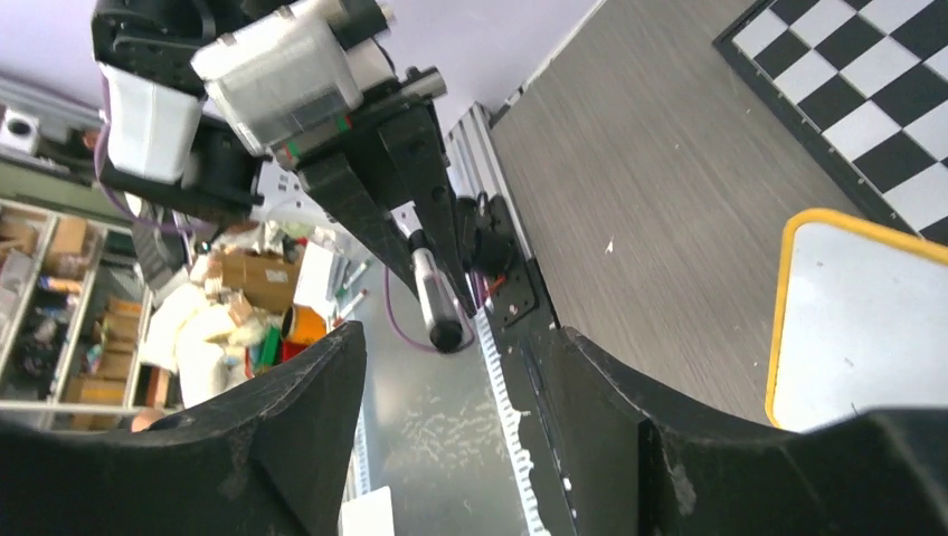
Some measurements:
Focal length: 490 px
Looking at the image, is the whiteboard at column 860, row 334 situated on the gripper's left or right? right
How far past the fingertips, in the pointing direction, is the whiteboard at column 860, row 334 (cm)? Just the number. 5.4
